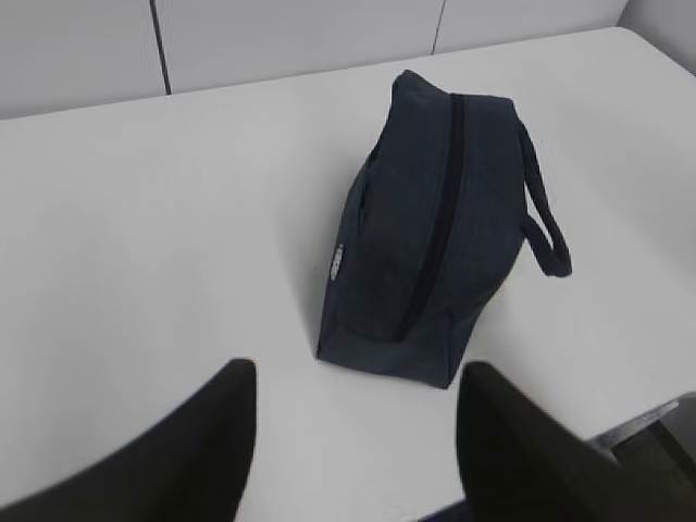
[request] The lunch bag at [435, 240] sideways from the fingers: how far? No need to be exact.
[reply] The left/right displacement of the lunch bag at [435, 240] relative to the tool tip is 5 centimetres to the right.
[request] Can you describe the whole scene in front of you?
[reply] A dark navy fabric bag with a black zipper strip and a strap loop at its side is on a plain white surface. Pale panels run along the back, and something dark grey is partly in view at the lower right. My two dark gripper fingers show, blurred, at the bottom.
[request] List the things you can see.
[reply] Dark bag, white surface, pale panels, gripper fingers
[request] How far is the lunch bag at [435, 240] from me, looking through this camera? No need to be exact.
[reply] In camera coordinates, the lunch bag at [435, 240] has a depth of 35 centimetres.
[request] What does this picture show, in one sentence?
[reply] It shows a dark fabric bag with a zipper and a strap on a white surface, with my gripper's fingers at the near edge.
